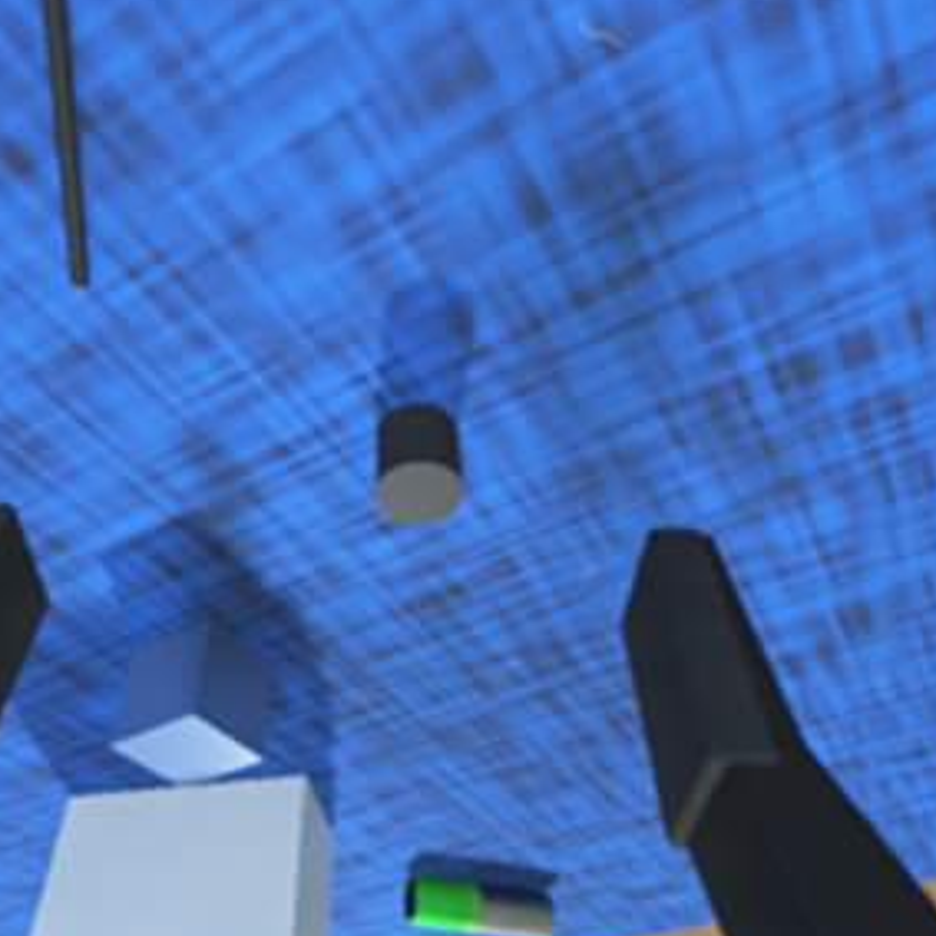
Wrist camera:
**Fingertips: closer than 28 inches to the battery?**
Yes

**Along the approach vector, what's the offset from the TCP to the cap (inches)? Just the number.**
2.1

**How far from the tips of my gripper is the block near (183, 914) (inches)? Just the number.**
8.9

